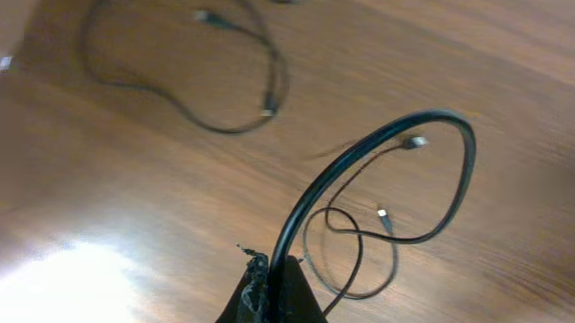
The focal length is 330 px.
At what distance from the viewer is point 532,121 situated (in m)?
0.428

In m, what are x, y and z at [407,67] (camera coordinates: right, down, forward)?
(0.161, -0.127, 0.438)

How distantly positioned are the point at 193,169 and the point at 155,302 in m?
0.186

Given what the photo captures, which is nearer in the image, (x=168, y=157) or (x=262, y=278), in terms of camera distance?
(x=262, y=278)

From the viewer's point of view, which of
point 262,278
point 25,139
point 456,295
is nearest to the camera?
point 262,278

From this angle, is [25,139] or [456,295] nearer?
[456,295]

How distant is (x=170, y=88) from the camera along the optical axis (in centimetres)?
44.9

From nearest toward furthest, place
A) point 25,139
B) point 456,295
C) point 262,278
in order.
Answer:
point 262,278
point 456,295
point 25,139

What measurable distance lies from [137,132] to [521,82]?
523 mm

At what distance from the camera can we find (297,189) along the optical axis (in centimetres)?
43.4

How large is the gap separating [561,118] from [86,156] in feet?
2.108

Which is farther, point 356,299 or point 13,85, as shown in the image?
point 13,85

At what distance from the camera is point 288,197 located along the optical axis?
43.4 centimetres

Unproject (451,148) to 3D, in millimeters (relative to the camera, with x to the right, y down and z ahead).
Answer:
(215, -17, 430)

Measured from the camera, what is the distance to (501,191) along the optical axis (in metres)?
0.424

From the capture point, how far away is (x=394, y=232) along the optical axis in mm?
427

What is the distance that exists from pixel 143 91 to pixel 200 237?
0.717 feet

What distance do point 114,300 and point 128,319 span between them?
3.2 cm

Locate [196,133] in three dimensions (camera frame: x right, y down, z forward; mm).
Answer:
(-125, -39, 444)

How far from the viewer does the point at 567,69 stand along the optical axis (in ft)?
1.410

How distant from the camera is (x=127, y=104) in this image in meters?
0.450

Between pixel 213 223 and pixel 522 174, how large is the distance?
0.410 m

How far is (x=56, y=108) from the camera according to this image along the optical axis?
1.490 ft
